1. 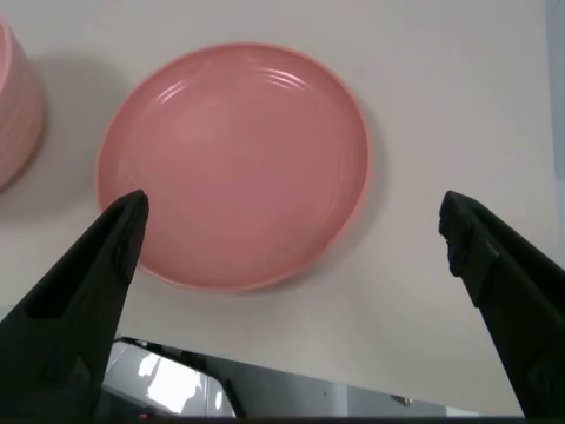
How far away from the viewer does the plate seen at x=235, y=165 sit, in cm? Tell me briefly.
26.0 cm from the camera.
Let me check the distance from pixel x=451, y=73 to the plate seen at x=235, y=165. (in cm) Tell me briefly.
approx 16.5 cm
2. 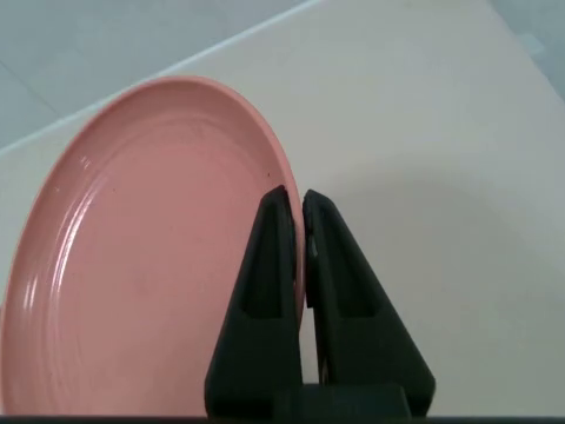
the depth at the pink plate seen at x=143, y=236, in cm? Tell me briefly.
Somewhere near 16.8 cm.
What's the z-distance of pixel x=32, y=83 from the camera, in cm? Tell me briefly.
58.9 cm or so.
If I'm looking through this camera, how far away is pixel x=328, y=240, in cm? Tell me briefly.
Close to 10.0 cm.
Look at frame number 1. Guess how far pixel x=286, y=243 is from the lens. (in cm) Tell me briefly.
Maybe 23.4 cm.
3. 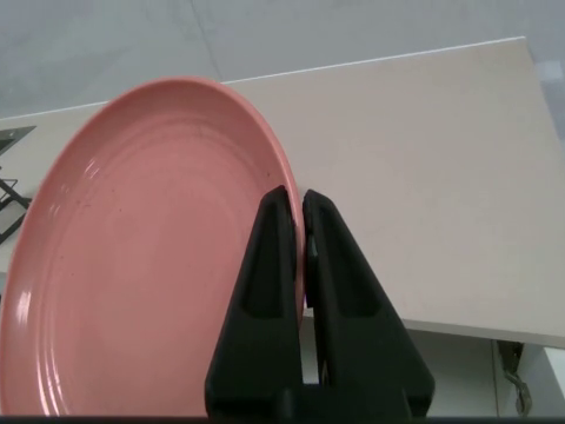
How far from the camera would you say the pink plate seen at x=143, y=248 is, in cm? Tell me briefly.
About 16.2 cm from the camera.
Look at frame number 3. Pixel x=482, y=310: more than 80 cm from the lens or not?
no
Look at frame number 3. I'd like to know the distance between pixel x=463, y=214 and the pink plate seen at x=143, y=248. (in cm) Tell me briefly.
Approximately 37.0 cm.
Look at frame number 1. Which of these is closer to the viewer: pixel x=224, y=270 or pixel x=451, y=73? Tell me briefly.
Going with pixel x=224, y=270.
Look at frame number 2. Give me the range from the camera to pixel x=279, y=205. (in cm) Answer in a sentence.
It's 11.2 cm away.
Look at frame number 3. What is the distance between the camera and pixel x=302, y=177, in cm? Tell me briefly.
Depth: 55.3 cm.
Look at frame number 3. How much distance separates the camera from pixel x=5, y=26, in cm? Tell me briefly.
96.9 cm from the camera.
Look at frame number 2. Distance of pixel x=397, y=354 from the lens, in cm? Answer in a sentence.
Its depth is about 7.0 cm.
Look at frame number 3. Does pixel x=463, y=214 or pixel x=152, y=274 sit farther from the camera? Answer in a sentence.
Pixel x=463, y=214 sits farther back.
